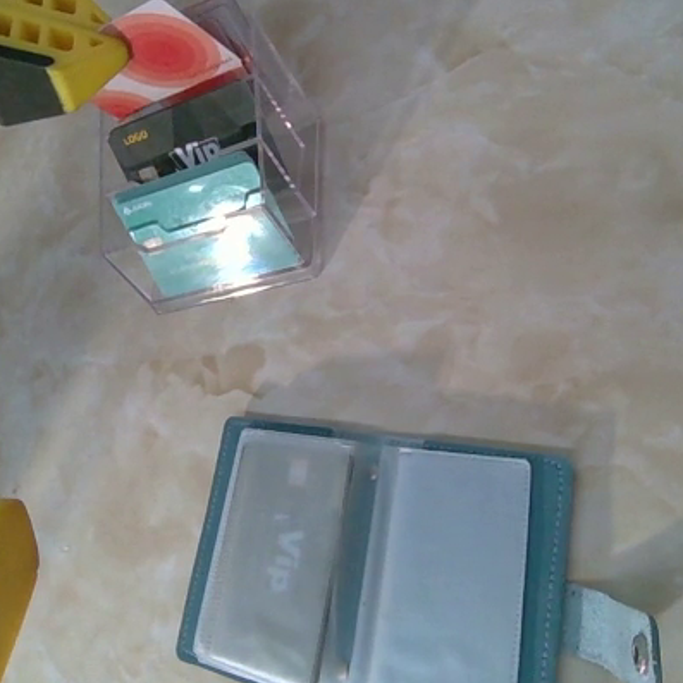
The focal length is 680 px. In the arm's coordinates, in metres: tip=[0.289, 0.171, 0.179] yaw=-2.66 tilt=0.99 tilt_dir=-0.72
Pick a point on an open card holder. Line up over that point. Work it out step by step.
Open card holder: pixel (398, 565)
Going straight down, the gripper lands at: (603, 572)
Gap right in the image ≈ -0.072 m
Gap up in the image ≈ 0.004 m
Image right, in the arm's axes = (cos(yaw), sin(yaw)) = (cos(-2.66), sin(-2.66)) = (-0.886, -0.463)
Image up, in the arm's axes = (-sin(yaw), cos(yaw)) = (0.463, -0.886)
Move = gap right × image right + gap up × image up = -0.072 × (-0.886, -0.463) + 0.004 × (0.463, -0.886) = (0.066, 0.030) m
Target = tip + move = (0.289, 0.171) + (0.066, 0.030) = (0.355, 0.201) m
Length of the move = √(0.066² + 0.030²) = 0.072 m
Lined up already (within 0.02 m)? 0.072 ≥ 0.02, so no
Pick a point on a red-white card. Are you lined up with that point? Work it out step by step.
Red-white card: pixel (174, 57)
Going straight down, the gripper lands at: (603, 572)
Gap right in the image ≈ -0.144 m
Gap up in the image ≈ 0.221 m
Image right, in the arm's axes = (cos(yaw), sin(yaw)) = (cos(-2.66), sin(-2.66)) = (-0.886, -0.463)
Image up, in the arm's axes = (-sin(yaw), cos(yaw)) = (0.463, -0.886)
Move = gap right × image right + gap up × image up = -0.144 × (-0.886, -0.463) + 0.221 × (0.463, -0.886) = (0.230, -0.129) m
Target = tip + move = (0.289, 0.171) + (0.230, -0.129) = (0.519, 0.042) m
Length of the move = √(0.230² + (-0.129)²) = 0.264 m
Lined up (within 0.02 m)? 0.264 ≥ 0.02, so no
